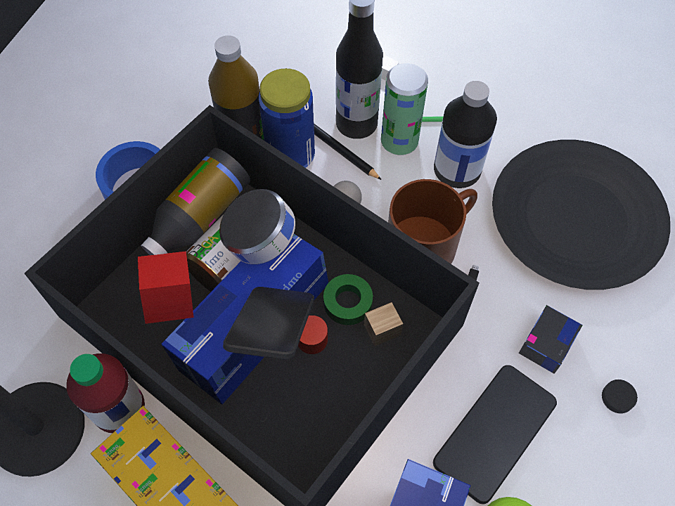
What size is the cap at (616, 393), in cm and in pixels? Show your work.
Real size ≈ 3.7 cm
Edge pixels: (607, 384), (631, 408)
Size in the image = √((631 − 607)² + (408 − 384)²) = 34 px
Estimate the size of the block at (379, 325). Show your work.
Real size ≈ 4.1 cm
Edge pixels: (367, 330), (399, 317)
Size in the image = √((399 − 367)² + (330 − 317)²) = 35 px
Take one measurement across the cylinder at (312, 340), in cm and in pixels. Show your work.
Real size ≈ 4.5 cm
Edge pixels: (308, 354), (321, 318)
Size in the image = √((321 − 308)² + (354 − 318)²) = 38 px
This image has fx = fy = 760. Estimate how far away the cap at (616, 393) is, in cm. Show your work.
Depth = focal length × real size ÷ size in the image = 760 × 3.7 ÷ 34 = 82.7 cm
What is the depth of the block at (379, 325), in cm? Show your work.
Depth = focal length × real size ÷ size in the image = 760 × 4.1 ÷ 35 = 89.0 cm
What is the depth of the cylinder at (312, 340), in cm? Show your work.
Depth = focal length × real size ÷ size in the image = 760 × 4.5 ÷ 38 = 90.0 cm
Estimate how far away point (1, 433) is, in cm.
85.7
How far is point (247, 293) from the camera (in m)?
0.87
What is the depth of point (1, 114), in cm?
109.0
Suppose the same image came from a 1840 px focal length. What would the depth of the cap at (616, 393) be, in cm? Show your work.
Depth = focal length × real size ÷ size in the image = 1840 × 3.7 ÷ 34 = 200.2 cm
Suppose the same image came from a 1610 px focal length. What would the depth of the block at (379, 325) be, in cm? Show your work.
Depth = focal length × real size ÷ size in the image = 1610 × 4.1 ÷ 35 = 188.6 cm
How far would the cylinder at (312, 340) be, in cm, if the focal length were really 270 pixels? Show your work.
Depth = focal length × real size ÷ size in the image = 270 × 4.5 ÷ 38 = 32.0 cm
